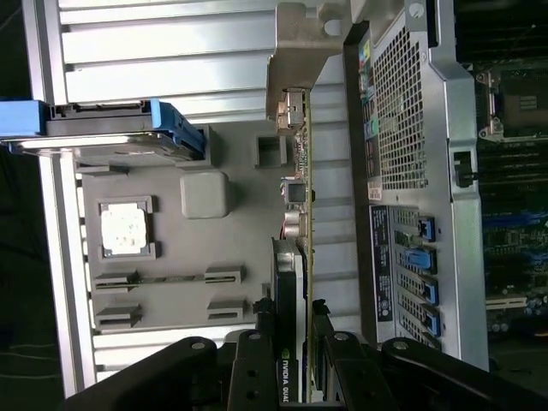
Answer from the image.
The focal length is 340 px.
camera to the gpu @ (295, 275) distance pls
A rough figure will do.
14 centimetres

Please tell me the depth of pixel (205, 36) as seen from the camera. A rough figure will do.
35 centimetres

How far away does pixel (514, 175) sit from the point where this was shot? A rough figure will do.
34 centimetres

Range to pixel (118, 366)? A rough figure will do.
36 centimetres

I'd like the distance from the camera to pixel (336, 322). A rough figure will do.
36 centimetres

